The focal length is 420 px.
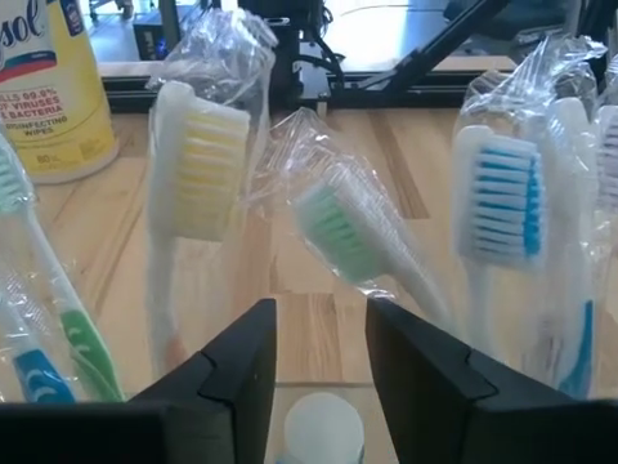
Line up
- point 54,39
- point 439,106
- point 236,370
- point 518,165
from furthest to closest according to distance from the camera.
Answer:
point 439,106, point 54,39, point 518,165, point 236,370

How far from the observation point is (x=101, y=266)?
303mm

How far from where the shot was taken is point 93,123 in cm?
38.3

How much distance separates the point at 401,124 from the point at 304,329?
0.309m

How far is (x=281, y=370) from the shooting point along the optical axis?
0.242 metres

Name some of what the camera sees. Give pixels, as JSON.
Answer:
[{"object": "white tube cap", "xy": [322, 427]}]

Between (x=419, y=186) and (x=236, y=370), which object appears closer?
(x=236, y=370)

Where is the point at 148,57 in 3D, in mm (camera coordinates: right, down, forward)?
(-864, -939, 2199)

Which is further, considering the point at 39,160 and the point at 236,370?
the point at 39,160

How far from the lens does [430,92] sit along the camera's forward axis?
51.0cm

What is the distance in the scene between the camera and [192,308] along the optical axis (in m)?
0.275

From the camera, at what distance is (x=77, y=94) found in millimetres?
359

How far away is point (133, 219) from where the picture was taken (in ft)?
1.136

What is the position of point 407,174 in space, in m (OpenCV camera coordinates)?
(0.094, -0.055, 0.405)

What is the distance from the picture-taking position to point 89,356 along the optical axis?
5.06 inches

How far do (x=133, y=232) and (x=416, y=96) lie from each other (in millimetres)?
364

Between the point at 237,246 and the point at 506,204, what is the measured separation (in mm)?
252
